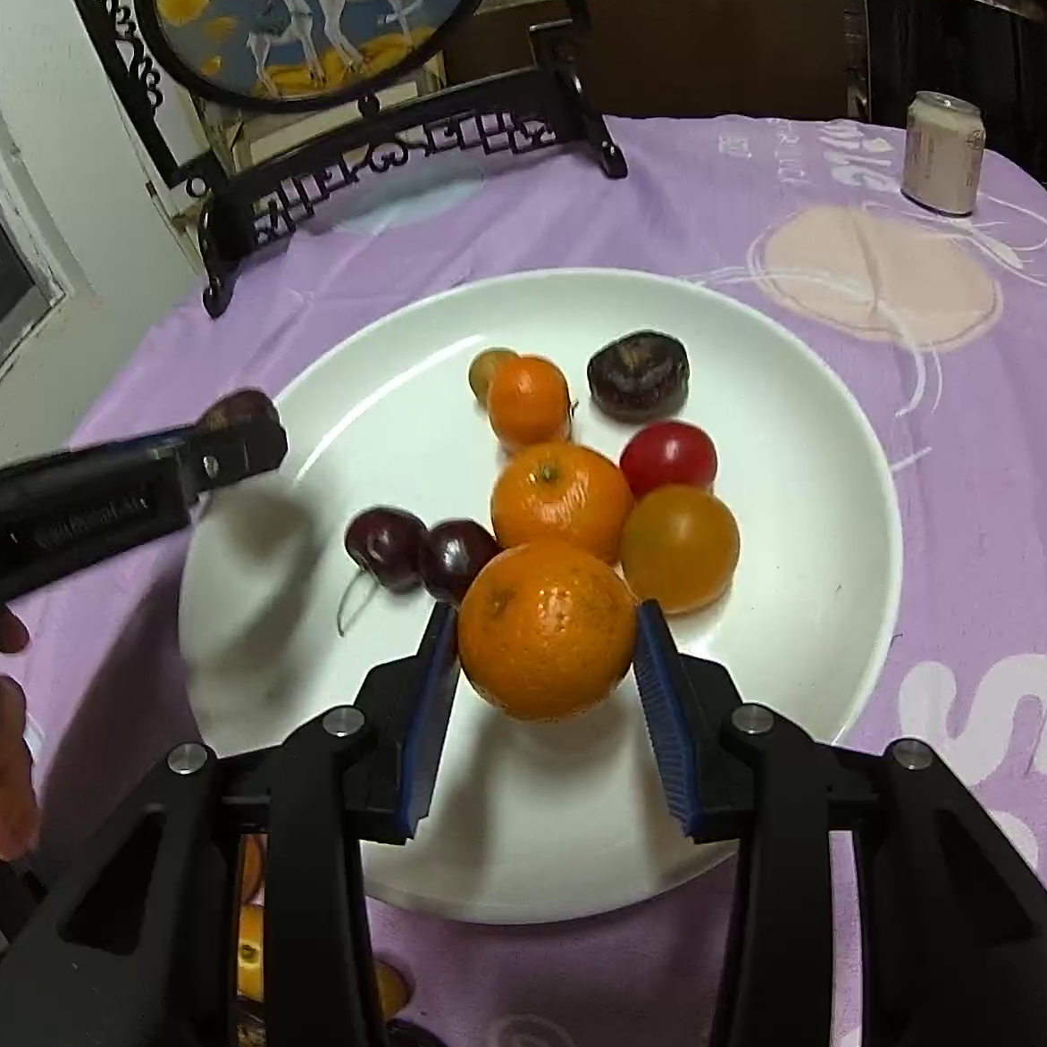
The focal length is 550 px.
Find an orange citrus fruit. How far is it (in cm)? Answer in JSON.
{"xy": [525, 400], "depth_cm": 19.3}
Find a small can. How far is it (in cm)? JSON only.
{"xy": [942, 126], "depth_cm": 25.3}
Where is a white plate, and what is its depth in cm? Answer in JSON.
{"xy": [546, 819], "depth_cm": 13.4}
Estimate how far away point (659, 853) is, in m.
0.107
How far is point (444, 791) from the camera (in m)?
0.145
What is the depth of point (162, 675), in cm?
18.8
